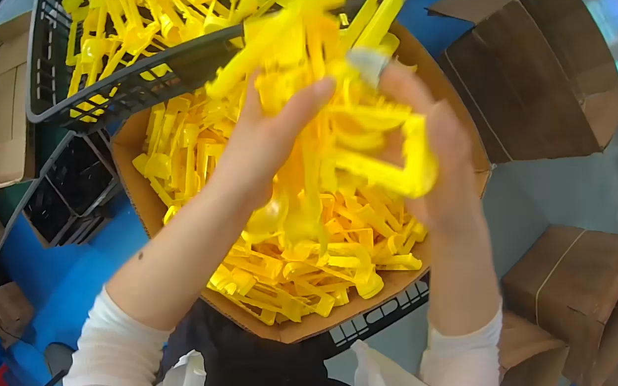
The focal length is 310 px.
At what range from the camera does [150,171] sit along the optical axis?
52.4 centimetres

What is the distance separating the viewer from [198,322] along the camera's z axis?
1.611 ft

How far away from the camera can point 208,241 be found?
0.712ft

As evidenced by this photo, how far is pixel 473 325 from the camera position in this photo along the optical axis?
0.278m

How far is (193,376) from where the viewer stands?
0.216 meters

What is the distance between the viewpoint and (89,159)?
0.835 meters

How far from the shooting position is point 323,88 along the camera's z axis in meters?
0.206

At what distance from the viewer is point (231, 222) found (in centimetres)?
22.3

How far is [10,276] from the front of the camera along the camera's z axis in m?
0.943

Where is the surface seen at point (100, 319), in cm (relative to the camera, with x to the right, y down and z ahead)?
(-18.6, 11.5, 21.1)

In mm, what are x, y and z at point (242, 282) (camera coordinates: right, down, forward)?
(-116, 160, 520)

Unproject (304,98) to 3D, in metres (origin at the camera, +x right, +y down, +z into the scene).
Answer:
(-0.001, -0.066, 0.206)
